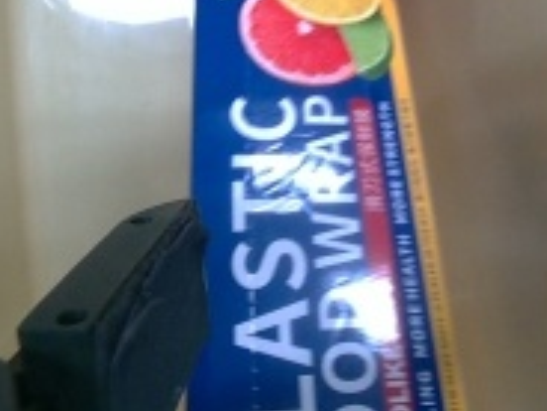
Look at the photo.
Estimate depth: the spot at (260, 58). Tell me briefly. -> About 15.6 centimetres.
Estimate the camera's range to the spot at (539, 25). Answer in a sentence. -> The spot at (539, 25) sits about 14.4 centimetres away.
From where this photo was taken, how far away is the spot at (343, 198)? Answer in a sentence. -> The camera is 13.6 centimetres from the spot at (343, 198).
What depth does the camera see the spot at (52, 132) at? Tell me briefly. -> About 26.6 centimetres from the camera.
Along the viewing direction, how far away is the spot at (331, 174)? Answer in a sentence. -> It's roughly 13.9 centimetres from the lens.
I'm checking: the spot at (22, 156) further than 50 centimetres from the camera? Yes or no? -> no
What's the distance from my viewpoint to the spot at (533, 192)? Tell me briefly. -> Close to 15.1 centimetres.
